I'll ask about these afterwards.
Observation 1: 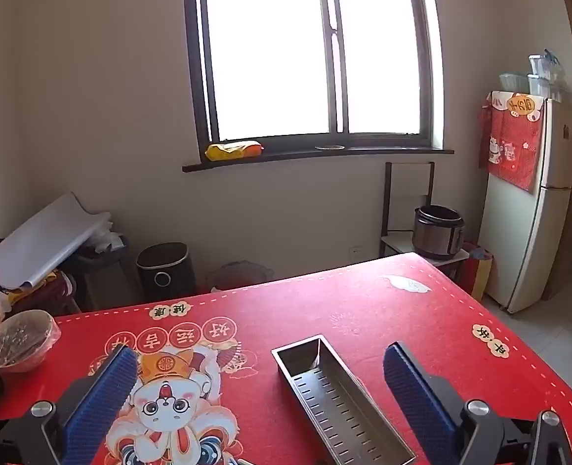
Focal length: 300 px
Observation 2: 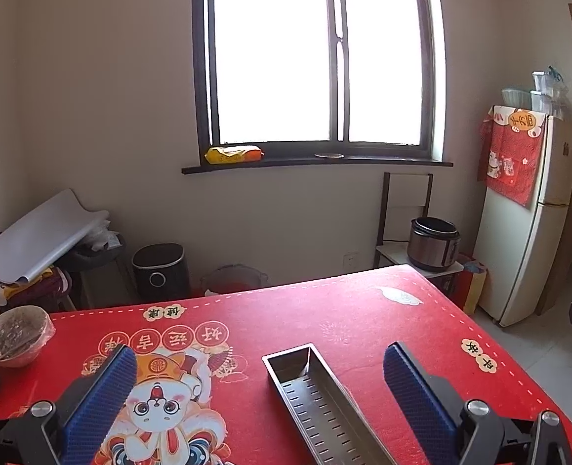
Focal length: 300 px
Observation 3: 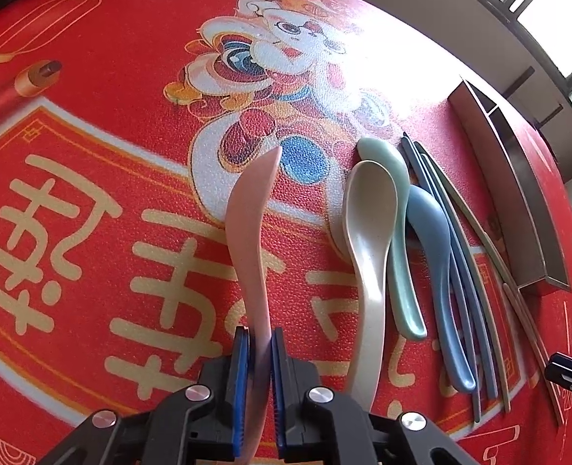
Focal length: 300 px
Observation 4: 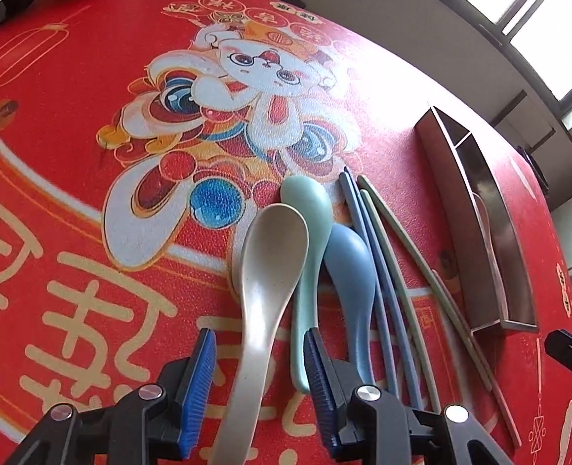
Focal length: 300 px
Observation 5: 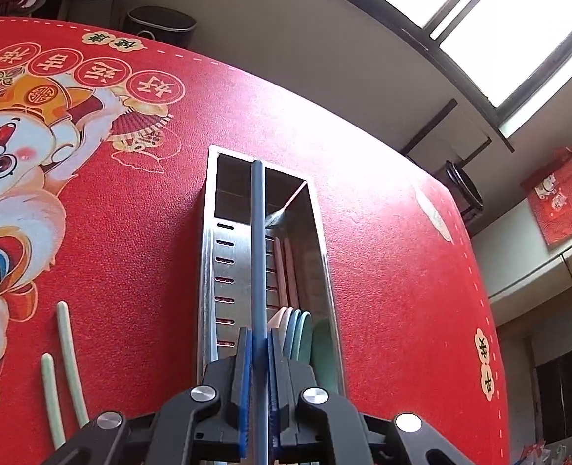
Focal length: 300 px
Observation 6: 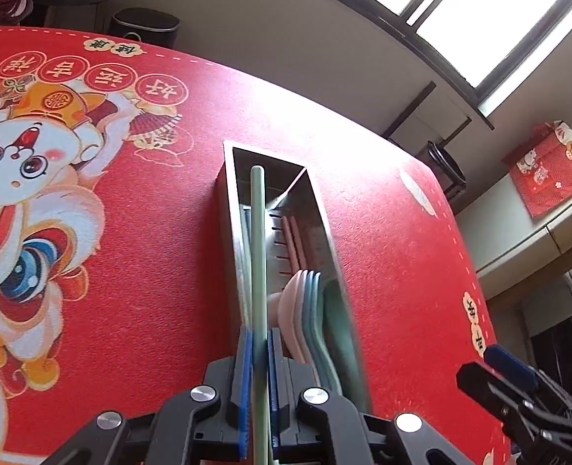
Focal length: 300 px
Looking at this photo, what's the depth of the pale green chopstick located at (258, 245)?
~5.5 inches

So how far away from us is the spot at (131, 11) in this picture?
~29.4 inches

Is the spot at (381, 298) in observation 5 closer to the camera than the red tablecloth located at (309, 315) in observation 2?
yes

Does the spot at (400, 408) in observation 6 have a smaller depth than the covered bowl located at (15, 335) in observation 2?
yes

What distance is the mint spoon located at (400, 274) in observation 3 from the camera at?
~6.5 inches

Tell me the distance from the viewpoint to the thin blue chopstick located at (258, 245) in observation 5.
~5.7 inches

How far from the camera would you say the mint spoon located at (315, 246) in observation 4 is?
~7.2 inches

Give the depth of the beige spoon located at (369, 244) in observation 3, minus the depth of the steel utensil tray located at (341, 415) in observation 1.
-9.3 inches

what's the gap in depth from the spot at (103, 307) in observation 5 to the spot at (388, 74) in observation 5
~36.3 inches

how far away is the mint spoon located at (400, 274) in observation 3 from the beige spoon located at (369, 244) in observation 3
~1.1 inches

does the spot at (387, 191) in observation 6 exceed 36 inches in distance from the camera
no

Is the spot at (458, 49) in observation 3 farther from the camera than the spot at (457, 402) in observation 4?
yes

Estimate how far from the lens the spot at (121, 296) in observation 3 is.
~4.5 inches

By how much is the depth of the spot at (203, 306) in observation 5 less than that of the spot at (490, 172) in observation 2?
57.5 inches

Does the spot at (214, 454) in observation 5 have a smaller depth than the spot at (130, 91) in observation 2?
yes

